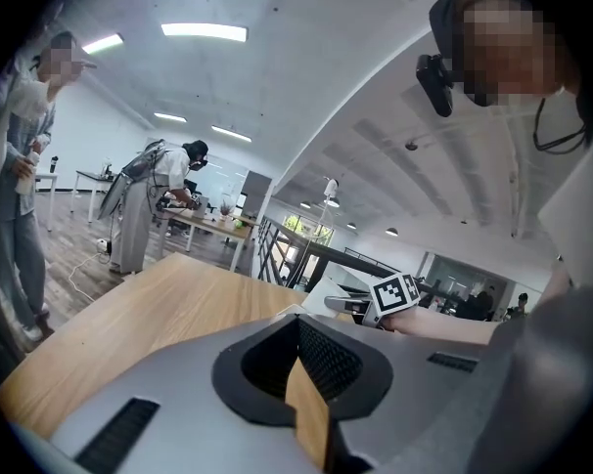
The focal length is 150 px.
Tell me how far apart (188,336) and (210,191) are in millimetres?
5105

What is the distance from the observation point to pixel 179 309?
31.4 centimetres

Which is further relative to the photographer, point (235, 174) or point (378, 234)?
point (378, 234)

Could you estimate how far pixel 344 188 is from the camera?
561.9 centimetres

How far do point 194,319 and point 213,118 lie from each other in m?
6.05

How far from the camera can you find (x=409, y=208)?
15.755ft

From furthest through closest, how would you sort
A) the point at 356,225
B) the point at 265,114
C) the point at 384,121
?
the point at 356,225, the point at 265,114, the point at 384,121

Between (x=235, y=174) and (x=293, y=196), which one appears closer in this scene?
(x=235, y=174)

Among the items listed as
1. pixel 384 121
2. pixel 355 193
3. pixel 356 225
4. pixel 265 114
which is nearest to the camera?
pixel 384 121

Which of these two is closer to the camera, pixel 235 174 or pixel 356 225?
pixel 235 174

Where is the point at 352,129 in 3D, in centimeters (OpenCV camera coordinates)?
(126.1, -245.6, 282.8)

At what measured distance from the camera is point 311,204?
6.23m

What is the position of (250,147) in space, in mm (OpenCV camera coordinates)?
(-1547, -3079, 4519)

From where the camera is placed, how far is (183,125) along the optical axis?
11.574 feet

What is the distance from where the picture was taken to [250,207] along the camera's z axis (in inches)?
198.11

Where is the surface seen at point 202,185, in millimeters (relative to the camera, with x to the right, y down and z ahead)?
(-3041, -1697, 4202)

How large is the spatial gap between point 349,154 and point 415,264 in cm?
430.8

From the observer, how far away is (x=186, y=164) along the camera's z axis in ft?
3.52

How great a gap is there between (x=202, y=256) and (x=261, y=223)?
2.92 meters

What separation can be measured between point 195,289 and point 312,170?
224.69 inches

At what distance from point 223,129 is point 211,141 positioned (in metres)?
1.16

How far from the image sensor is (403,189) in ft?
13.09

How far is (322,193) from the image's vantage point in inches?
257.68
